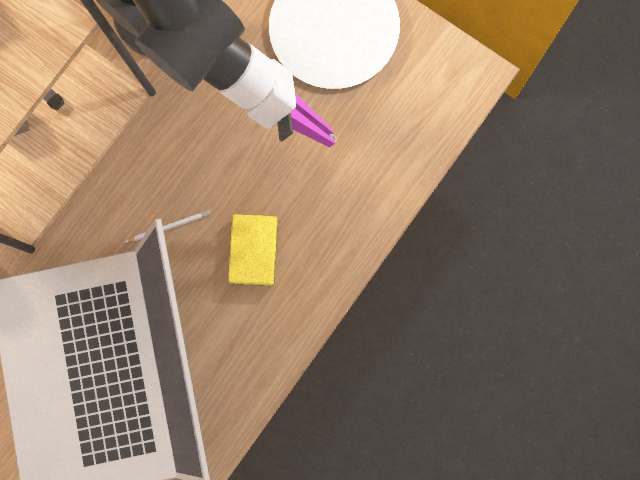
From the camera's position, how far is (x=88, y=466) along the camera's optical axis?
53.98 inches

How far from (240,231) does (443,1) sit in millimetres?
760

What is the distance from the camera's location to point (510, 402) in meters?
1.989

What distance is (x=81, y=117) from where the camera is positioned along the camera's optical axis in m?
1.445

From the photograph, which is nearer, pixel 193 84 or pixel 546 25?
pixel 193 84

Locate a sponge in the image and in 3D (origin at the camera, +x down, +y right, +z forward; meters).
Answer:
(253, 250), at (0.016, -0.101, 1.392)

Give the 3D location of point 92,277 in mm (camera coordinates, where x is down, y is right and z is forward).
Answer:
(58, -351, 1410)

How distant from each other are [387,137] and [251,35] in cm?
27.5

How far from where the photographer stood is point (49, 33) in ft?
3.774

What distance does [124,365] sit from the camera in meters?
1.389

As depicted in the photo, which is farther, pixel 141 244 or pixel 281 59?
pixel 281 59

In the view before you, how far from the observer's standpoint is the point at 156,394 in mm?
1383

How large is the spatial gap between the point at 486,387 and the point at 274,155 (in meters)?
0.838

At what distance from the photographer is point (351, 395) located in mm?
2000

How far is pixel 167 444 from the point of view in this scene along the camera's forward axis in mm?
1372

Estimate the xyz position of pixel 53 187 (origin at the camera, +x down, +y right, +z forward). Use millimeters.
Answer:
(-82, -417, 1431)

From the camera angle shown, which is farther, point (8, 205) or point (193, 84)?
point (8, 205)

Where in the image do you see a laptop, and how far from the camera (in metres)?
[100,370], 1.389 metres

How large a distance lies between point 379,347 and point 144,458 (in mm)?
759
